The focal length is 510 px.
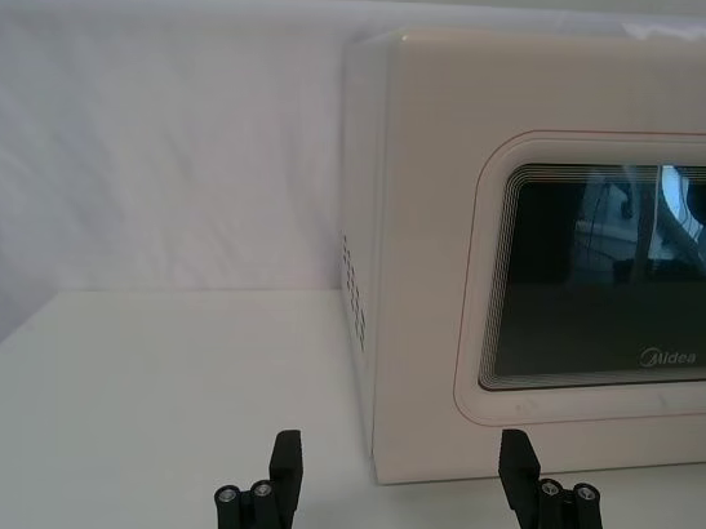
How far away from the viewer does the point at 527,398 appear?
0.278m

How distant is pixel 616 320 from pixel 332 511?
196 mm

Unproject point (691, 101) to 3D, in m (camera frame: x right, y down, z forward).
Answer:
(0.149, -0.072, 0.218)

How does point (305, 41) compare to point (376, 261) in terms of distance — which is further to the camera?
point (305, 41)

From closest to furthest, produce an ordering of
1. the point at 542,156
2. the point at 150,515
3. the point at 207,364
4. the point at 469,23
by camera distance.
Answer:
1. the point at 542,156
2. the point at 150,515
3. the point at 207,364
4. the point at 469,23

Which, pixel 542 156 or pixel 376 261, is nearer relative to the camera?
pixel 542 156

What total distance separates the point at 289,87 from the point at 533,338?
1.148 ft

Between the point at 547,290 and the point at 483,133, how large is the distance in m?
0.092

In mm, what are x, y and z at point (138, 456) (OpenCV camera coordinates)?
(-141, 127, 340)

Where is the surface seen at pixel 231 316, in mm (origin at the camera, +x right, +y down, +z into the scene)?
(-122, 53, 523)

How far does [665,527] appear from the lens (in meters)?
0.272

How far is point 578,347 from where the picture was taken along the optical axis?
10.80 inches

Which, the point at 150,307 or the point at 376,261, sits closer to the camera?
the point at 376,261

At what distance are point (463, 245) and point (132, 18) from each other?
1.317 ft

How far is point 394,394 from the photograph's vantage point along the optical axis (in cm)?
26.2

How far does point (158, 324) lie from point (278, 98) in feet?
0.817

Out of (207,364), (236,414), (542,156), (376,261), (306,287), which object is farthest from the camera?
(306,287)

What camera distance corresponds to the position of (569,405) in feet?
0.928

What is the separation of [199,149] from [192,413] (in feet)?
0.874

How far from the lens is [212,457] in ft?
1.120

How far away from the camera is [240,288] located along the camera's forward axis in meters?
0.584

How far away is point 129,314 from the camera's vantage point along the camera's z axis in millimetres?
521

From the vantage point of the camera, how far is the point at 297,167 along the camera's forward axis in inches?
20.94
